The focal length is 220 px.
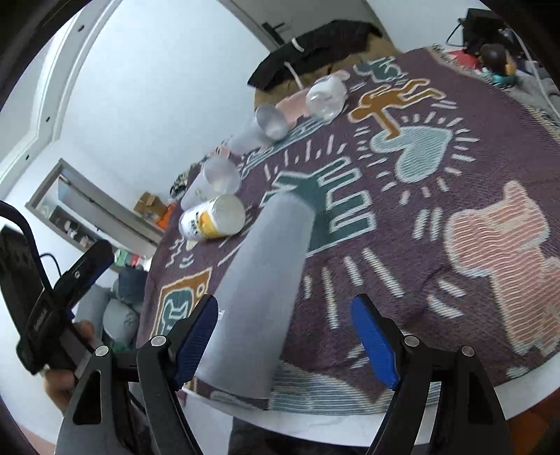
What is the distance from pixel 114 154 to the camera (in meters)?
1.767

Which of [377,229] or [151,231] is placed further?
[151,231]

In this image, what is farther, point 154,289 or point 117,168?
point 117,168

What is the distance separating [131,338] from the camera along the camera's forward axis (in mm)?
1148

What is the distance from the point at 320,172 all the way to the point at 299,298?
17.5cm

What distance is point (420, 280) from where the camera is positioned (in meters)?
0.143

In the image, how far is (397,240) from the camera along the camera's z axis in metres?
0.172

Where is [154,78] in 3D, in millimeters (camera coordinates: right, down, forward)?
(-1103, -1390, 1195)

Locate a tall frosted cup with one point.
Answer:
[260, 298]

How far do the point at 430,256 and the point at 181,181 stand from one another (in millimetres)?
2148

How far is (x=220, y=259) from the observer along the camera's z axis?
12.69 inches

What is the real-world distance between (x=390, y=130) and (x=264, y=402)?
35.8 centimetres

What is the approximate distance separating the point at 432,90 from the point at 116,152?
8.962 feet

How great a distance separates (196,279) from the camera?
33.8cm

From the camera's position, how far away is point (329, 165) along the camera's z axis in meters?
0.282

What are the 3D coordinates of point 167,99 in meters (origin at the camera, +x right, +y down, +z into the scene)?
(-1.026, -1.244, 1.395)

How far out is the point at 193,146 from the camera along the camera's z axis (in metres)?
1.834

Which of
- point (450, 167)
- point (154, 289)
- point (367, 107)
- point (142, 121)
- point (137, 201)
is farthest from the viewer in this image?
point (137, 201)

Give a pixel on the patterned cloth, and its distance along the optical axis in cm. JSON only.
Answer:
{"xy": [437, 216], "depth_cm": 15.4}
